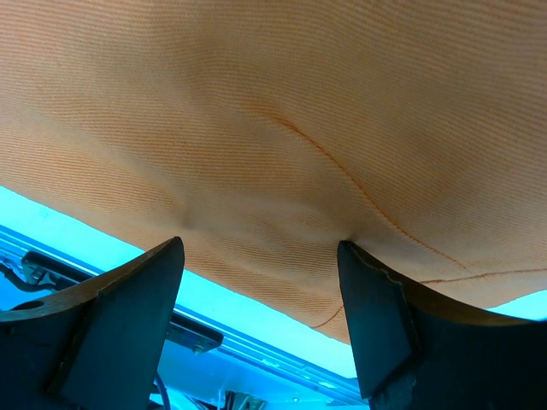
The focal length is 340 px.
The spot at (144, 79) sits 10 cm from the camera.
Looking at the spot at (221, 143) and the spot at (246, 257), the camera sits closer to the spot at (221, 143).
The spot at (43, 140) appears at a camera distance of 14 cm.
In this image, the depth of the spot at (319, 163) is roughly 11 cm.
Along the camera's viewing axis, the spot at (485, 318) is 7 cm out.
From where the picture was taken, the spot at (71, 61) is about 10 cm away.
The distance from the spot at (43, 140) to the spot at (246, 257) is 10 cm.
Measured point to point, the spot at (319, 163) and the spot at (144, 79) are 6 cm apart.
